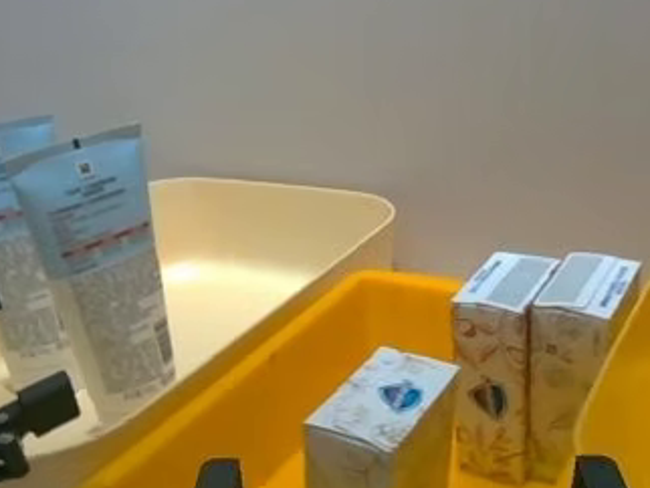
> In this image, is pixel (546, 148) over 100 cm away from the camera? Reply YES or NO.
NO
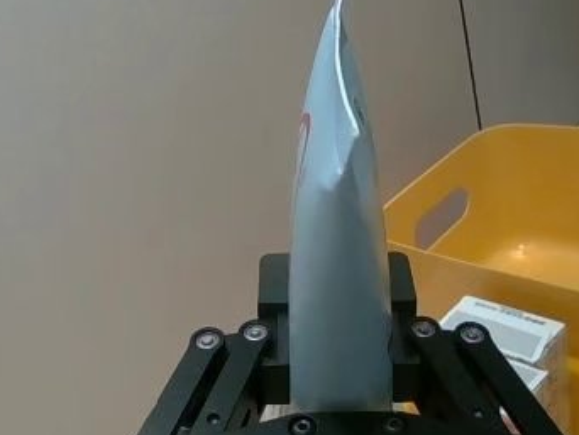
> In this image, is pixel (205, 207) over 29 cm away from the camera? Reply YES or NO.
YES
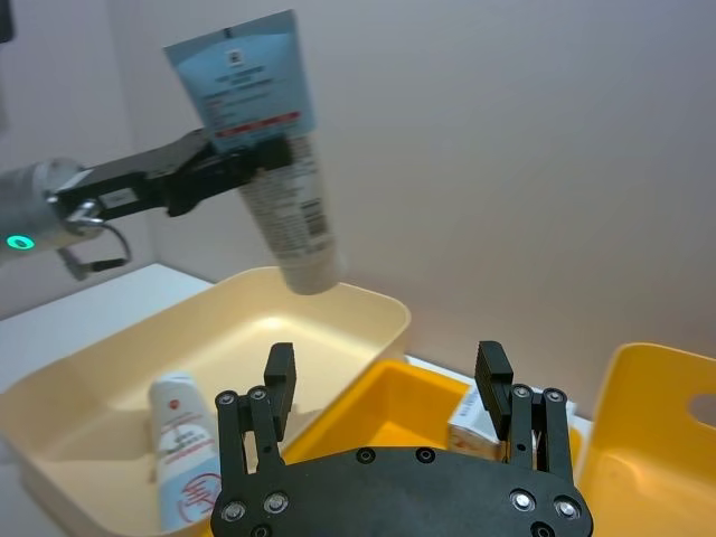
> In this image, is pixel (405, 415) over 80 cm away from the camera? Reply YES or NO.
NO
